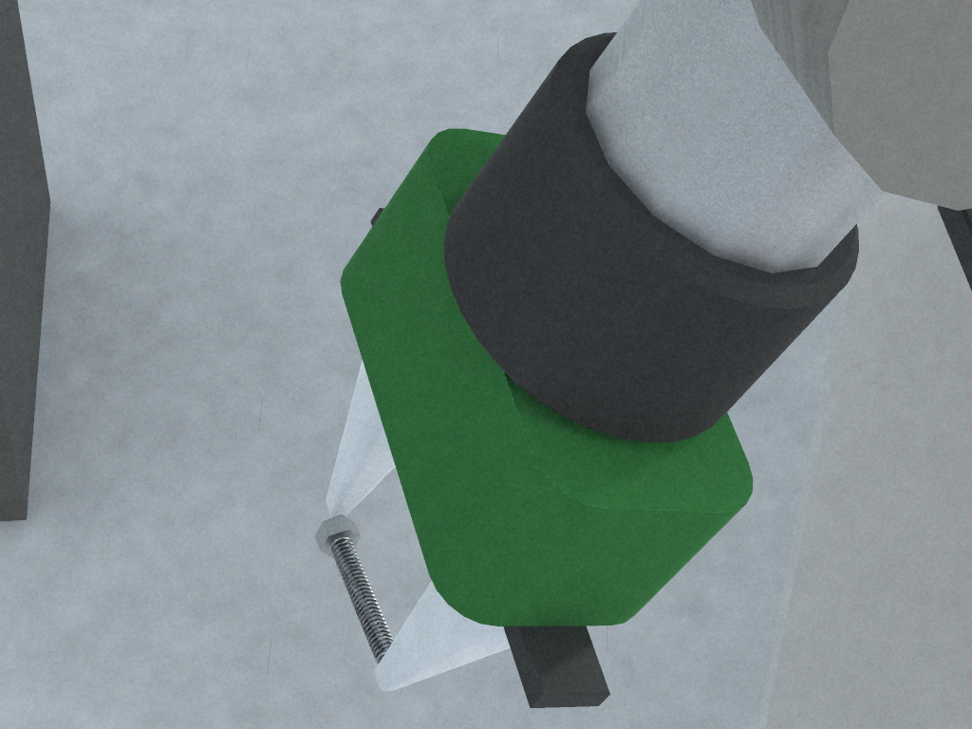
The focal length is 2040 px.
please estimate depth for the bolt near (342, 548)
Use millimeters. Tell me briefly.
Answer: Its depth is about 509 mm.
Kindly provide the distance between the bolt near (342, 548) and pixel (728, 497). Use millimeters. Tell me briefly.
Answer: Approximately 128 mm.
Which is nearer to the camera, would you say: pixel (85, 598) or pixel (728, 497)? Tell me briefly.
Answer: Pixel (728, 497), I think.
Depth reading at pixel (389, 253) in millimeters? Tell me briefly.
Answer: Looks like 447 mm.
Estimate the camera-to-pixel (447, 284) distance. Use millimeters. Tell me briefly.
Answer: The depth is 426 mm.
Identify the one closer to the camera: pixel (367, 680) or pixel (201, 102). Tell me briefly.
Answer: It looks like pixel (367, 680) is nearer.
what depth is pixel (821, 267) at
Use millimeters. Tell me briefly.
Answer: Somewhere near 391 mm.
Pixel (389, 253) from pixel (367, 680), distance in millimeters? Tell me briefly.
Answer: Best guess: 1606 mm.
